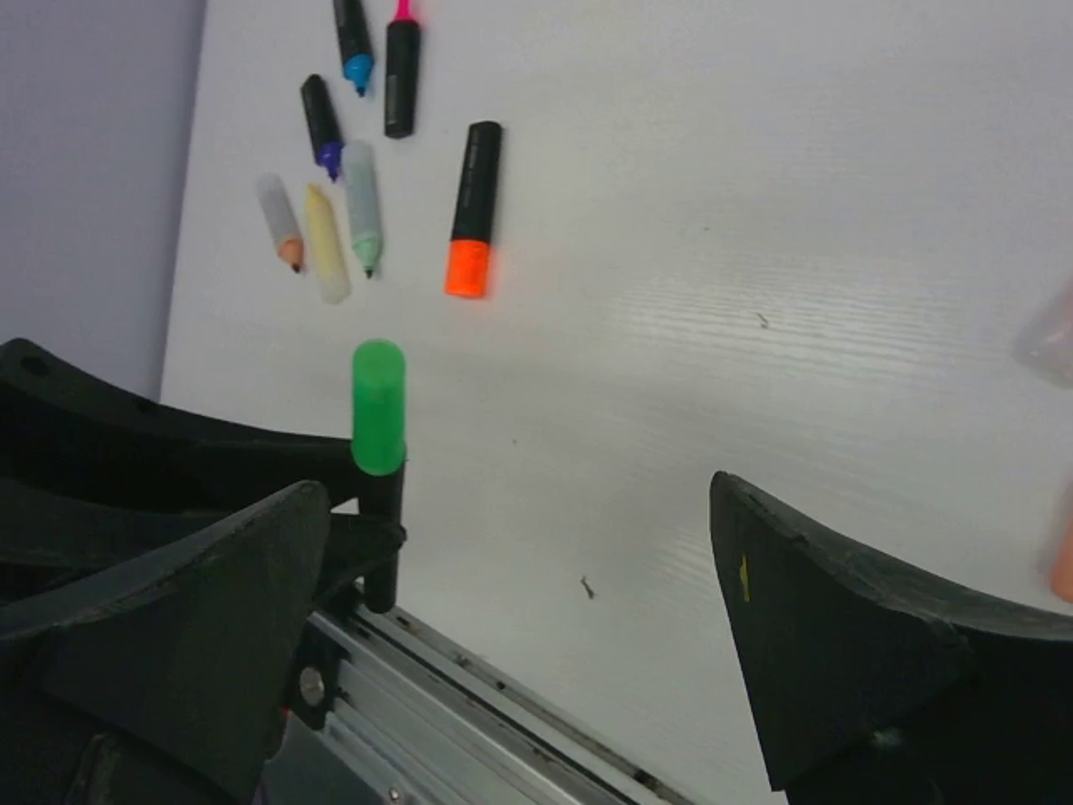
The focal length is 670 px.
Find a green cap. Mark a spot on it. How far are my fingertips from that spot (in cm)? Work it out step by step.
Where the fingertips would meet: pixel (516, 493), depth ~ 14.9 cm
Green cap: pixel (378, 445), depth ~ 19.4 cm
Forward = object depth - fingertip depth = 19.4 - 14.9 = 4.5 cm
Right of the fingertips ~ -4.2 cm
Down from the fingertips ~ -0.8 cm
Straight-line distance = sqrt(forward**2 + right**2 + down**2) = sqrt(4.5**2 + (-4.2)**2 + (-0.8)**2) = 6.2 cm
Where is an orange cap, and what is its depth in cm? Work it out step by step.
Position in the image: (466, 260)
Edges: (464, 296), (471, 240)
Apparent size = sqrt((471 - 464)**2 + (296 - 240)**2) = 56 px
Physical size ~ 3.3 cm
Depth = focal length * physical size / apparent size = 670 * 3.3 / 56 = 39.5 cm
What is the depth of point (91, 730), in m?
0.071
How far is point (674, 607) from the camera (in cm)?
31.7
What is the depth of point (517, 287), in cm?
38.7
